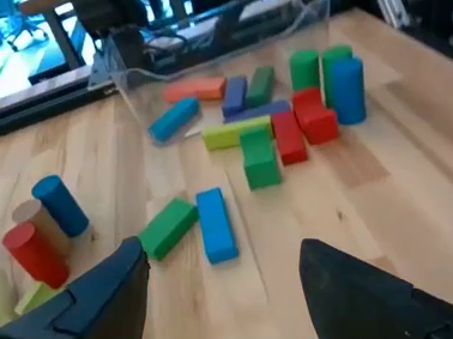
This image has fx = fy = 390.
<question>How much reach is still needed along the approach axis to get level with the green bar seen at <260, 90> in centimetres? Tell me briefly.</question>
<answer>Estimated 38.1 cm.</answer>
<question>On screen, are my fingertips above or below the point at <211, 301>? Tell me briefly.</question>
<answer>In the image, the fingertips are above the point at <211, 301>.</answer>
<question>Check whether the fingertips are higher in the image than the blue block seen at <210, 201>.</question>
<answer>No.</answer>
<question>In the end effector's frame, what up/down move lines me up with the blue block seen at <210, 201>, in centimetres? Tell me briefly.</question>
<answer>Shift 7.4 cm down.</answer>
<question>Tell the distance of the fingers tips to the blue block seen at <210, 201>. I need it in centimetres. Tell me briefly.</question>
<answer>About 24.5 cm straight-line.</answer>
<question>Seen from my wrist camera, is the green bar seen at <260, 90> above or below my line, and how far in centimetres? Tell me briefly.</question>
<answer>1.1 cm up in the tool frame.</answer>
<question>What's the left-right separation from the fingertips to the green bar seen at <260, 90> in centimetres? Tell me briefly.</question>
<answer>I'd say 7.5 cm right.</answer>
